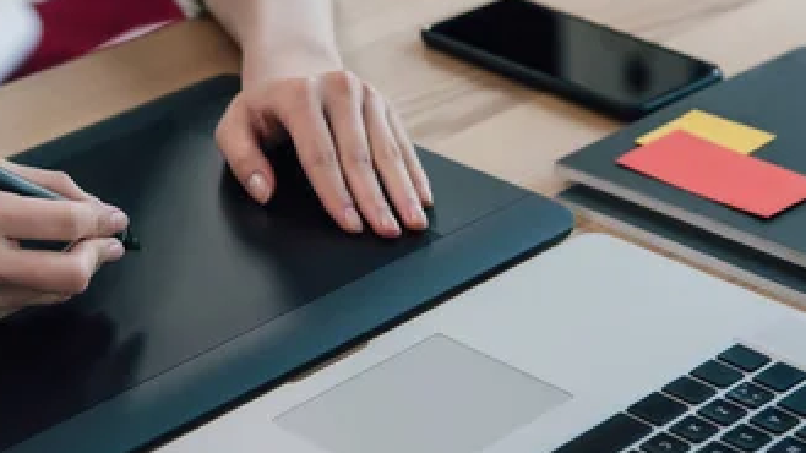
Report the longest visible dimension of the smartphone at column 572, row 57. [m]
I'd say 0.16 meters.
The smartphone at column 572, row 57 and the black graphics tablet at column 116, row 336: which one is nearer to the camera?
The black graphics tablet, it seems.
Depth estimate for the yellow sticky note at column 714, row 131, please. [m]
Close to 1.47 meters.
